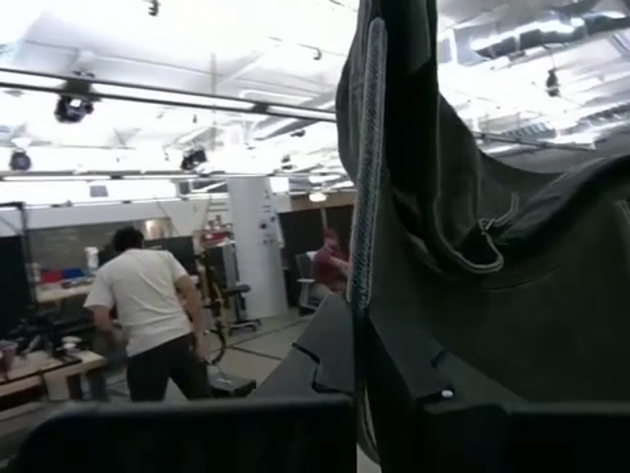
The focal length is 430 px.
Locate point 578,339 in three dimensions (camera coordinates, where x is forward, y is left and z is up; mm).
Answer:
(171, -108, -42)

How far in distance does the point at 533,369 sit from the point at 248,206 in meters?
5.384

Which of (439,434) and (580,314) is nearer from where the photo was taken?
(439,434)

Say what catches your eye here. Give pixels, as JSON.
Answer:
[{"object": "hat", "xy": [490, 250]}]

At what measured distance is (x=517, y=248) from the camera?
0.553 ft

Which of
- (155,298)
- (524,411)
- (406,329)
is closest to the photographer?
(524,411)

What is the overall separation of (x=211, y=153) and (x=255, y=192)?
73.0cm

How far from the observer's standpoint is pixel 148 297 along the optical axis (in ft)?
8.562

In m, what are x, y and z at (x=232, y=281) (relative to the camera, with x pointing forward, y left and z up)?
(5.313, 1.020, -0.564)

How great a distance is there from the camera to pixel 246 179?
547.6 centimetres

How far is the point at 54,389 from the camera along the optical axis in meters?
2.148

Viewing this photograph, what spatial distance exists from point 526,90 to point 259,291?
3.881m

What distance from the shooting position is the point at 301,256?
209.20 inches

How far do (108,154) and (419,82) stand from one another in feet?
17.846

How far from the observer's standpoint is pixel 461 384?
63mm

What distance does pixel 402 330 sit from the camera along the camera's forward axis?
83mm

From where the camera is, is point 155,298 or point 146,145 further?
point 146,145

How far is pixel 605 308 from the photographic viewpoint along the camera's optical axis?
17.6 centimetres
